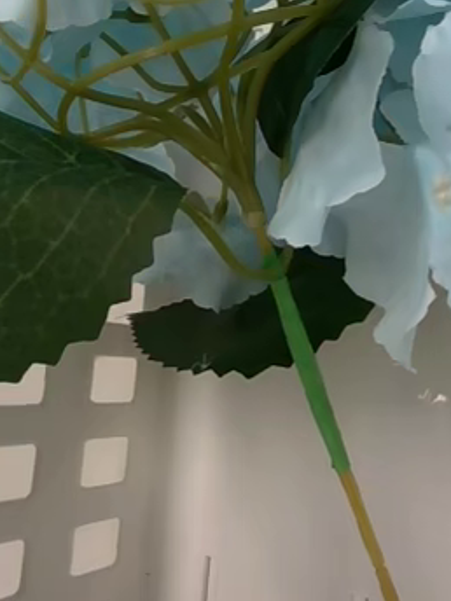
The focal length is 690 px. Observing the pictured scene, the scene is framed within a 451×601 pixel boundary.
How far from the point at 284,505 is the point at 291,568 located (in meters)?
0.018

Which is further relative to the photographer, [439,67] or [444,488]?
[444,488]

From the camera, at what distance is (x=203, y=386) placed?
0.768 feet

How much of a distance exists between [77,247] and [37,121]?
56mm

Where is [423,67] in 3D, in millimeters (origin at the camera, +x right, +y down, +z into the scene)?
(30, -36, 101)

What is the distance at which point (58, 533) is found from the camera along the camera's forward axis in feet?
0.673

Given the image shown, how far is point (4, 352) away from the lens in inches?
3.63

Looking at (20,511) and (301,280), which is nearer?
(301,280)

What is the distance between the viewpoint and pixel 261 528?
22.0 cm

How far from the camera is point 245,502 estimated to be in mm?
223

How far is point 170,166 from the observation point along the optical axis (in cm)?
14.6

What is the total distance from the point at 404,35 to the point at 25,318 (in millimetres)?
75

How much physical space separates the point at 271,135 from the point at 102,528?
13.8cm

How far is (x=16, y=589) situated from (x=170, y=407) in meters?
0.071

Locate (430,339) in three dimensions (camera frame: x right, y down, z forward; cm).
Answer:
(5.9, 1.1, 20.0)

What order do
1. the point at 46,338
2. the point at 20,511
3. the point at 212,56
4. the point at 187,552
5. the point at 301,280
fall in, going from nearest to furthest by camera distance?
the point at 46,338
the point at 212,56
the point at 301,280
the point at 20,511
the point at 187,552

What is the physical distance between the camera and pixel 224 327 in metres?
0.173

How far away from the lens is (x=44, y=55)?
13.7 cm

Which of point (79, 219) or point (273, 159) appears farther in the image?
point (273, 159)

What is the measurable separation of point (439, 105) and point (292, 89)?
0.041 metres

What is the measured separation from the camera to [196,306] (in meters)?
0.184

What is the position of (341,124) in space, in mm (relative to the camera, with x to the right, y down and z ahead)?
(21, -32, 121)

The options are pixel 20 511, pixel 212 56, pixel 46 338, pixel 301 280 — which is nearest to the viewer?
pixel 46 338
